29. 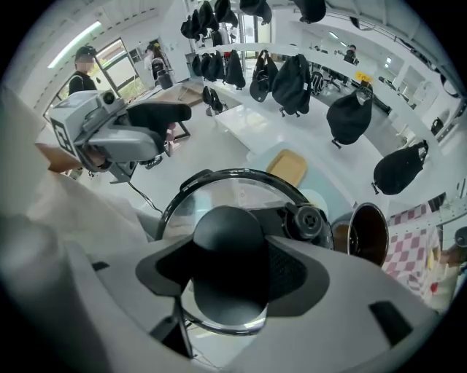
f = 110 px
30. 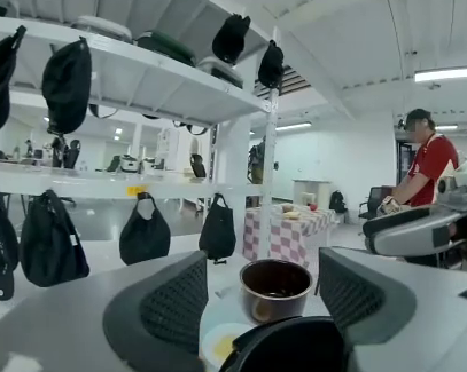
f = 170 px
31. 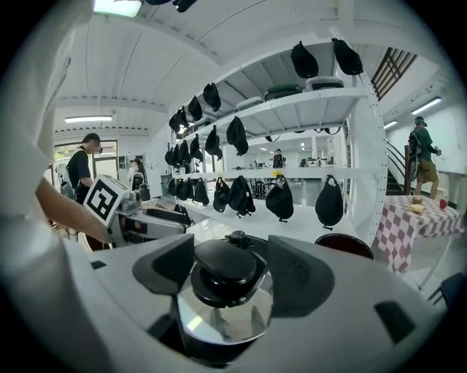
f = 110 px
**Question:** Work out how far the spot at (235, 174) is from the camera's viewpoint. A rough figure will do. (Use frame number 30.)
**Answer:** about 1.3 m

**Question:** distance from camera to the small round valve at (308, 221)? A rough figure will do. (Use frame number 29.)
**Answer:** about 0.1 m

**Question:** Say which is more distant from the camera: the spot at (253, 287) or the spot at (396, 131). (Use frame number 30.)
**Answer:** the spot at (396, 131)

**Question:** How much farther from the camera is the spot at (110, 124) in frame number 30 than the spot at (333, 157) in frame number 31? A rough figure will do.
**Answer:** 1.3 m

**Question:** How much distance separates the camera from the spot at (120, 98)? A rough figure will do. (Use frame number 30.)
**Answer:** about 0.8 m

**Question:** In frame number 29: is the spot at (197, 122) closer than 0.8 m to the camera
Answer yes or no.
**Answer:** no

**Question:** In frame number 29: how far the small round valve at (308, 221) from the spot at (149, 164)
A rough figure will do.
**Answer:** about 1.9 m

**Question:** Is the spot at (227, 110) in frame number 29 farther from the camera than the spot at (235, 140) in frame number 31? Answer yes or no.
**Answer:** yes

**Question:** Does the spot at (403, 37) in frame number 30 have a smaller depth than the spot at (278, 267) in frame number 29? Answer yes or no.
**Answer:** no

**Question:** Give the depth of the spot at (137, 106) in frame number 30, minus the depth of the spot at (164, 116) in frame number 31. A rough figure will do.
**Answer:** -1.7 m

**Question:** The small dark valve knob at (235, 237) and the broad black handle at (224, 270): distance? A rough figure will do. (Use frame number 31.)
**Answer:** about 0.1 m

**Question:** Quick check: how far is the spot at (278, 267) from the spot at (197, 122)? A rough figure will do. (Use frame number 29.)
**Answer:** about 2.1 m

